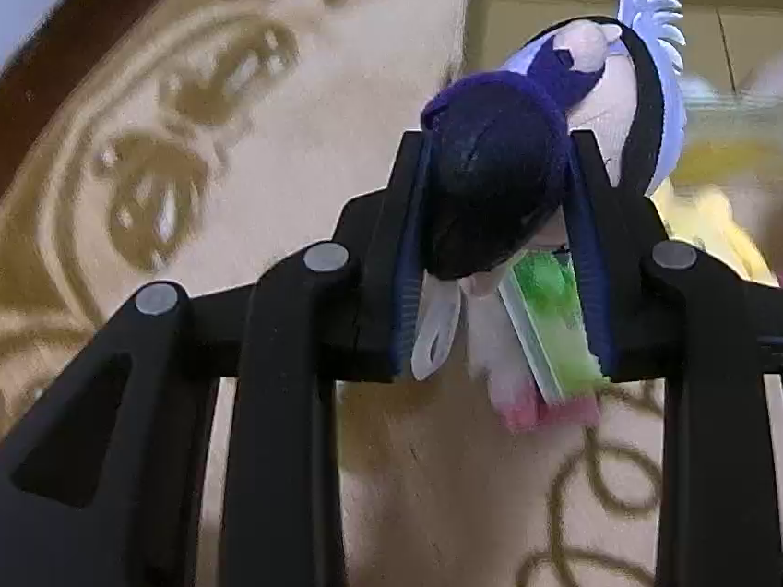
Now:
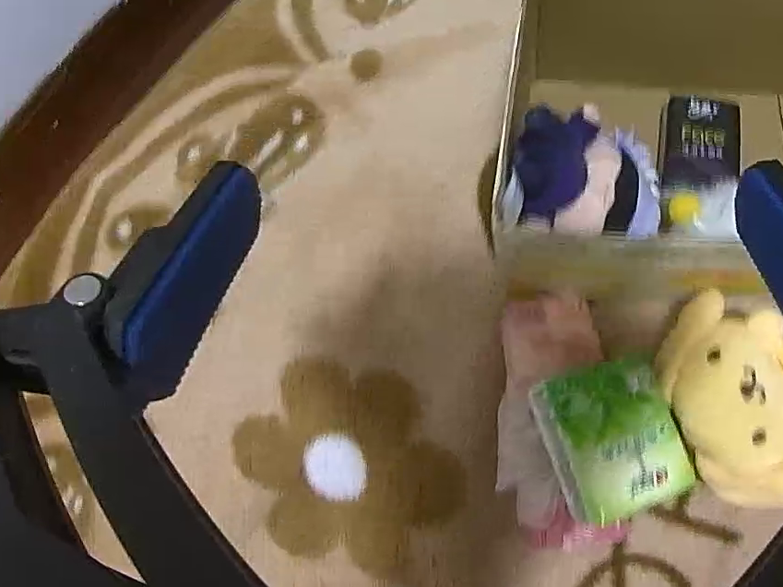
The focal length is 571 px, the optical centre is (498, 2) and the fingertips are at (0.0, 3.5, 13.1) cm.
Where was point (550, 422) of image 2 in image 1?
[515, 294]
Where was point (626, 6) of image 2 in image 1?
out of view
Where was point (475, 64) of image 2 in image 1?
out of view
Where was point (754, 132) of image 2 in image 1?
[695, 44]
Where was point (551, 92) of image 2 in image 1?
[507, 5]
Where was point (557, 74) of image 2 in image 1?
out of view
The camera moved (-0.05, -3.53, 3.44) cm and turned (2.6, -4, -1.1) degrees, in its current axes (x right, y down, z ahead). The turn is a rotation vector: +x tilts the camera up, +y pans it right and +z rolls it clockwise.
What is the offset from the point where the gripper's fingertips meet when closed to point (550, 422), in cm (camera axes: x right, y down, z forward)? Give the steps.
In image 1: (515, 294)
Lens distortion: too large to triangulate
Depth by eye ≈ 18.8 cm
Right of the camera ≈ 2.2 cm
Down from the camera ≈ 17.3 cm
From the fingertips = (right, down, depth) − fingertips = (2.2, 17.3, 18.8) − (0.0, 3.5, 13.1) = (2.2, 13.8, 5.7) cm
Between the fingers? no
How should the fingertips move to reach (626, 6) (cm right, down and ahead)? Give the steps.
In image 1: out of view, so can't triangulate
Depth by eye ≈ 30.3 cm
Right of the camera = (x − centre x) × depth ÷ focal length = (626 − 498) × 30.3 ÷ 571 = 6.8 cm
Down from the camera = (y − centre y) × depth ÷ focal length = (6 − 2) × 30.3 ÷ 571 = 0.2 cm
From the fingertips = (right, down, depth) − fingertips = (6.8, 0.2, 30.3) − (0.0, 3.5, 13.1) = (6.8, -3.3, 17.2) cm
Between the fingers? no
